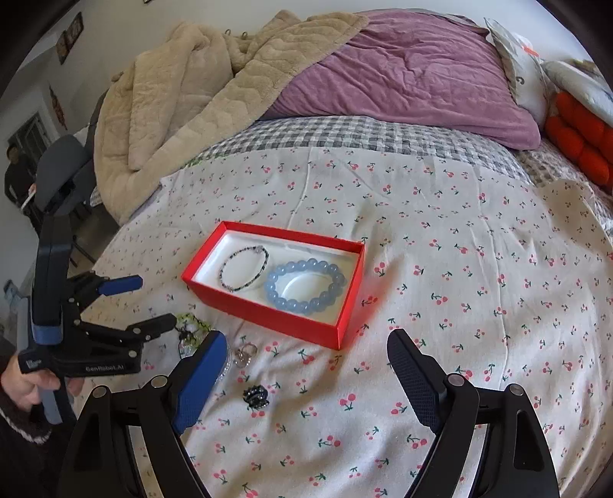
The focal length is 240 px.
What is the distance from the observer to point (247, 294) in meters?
0.233

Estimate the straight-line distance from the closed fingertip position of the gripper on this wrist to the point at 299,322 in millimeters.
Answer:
67

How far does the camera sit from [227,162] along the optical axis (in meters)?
0.423

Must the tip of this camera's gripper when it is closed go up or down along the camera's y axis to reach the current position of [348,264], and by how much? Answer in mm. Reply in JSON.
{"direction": "up", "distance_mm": 42}

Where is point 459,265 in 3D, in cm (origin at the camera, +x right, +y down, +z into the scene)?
(17.8, -0.5, 23.6)

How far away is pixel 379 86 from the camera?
43.9cm

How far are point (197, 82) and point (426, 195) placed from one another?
835 millimetres

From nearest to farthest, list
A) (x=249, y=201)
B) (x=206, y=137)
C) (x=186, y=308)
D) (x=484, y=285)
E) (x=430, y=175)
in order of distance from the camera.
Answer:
(x=484, y=285) < (x=186, y=308) < (x=430, y=175) < (x=249, y=201) < (x=206, y=137)

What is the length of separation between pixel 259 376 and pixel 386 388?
121 mm

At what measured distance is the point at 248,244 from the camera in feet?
0.903

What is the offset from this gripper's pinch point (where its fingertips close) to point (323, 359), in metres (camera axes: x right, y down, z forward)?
(0.015, 0.050, 0.088)

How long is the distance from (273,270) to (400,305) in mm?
136

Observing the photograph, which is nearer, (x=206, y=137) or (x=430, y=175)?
(x=430, y=175)

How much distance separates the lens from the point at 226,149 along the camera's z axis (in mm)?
466

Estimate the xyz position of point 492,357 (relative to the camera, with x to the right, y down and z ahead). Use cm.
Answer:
(17.9, 8.5, 16.5)

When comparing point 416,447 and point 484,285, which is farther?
point 484,285

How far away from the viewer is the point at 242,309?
226mm

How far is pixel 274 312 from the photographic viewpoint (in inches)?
7.76

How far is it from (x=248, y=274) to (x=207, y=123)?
0.544 m

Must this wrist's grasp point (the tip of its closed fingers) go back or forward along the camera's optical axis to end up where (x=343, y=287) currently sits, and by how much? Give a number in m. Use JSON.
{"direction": "forward", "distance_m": 0.089}

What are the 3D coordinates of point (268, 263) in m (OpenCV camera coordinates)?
(-0.042, -0.006, 0.253)

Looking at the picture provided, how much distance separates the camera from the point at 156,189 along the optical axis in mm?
522

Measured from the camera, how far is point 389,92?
1.430ft

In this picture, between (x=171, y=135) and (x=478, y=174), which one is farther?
(x=171, y=135)

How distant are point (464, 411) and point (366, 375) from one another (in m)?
0.146

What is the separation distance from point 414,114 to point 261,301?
0.545m

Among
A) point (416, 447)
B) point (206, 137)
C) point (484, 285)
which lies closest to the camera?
point (416, 447)
